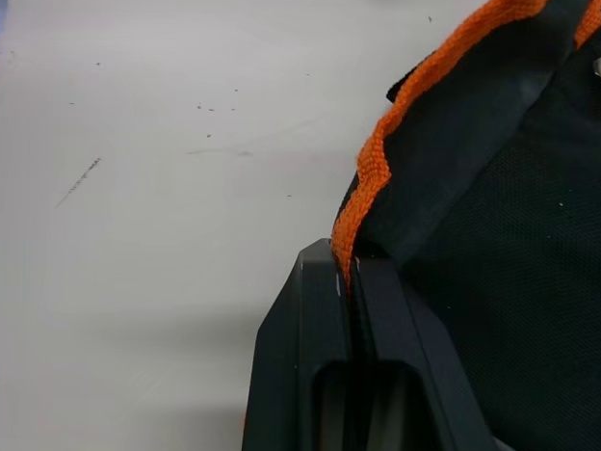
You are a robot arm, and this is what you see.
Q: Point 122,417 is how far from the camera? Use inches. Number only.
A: 3.9
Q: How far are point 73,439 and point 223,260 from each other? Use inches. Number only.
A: 2.4
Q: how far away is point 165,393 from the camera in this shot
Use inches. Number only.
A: 3.9
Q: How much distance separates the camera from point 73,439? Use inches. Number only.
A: 3.8
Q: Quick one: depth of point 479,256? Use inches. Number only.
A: 3.8
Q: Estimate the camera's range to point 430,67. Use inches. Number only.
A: 3.9
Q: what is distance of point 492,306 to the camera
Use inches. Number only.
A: 3.6
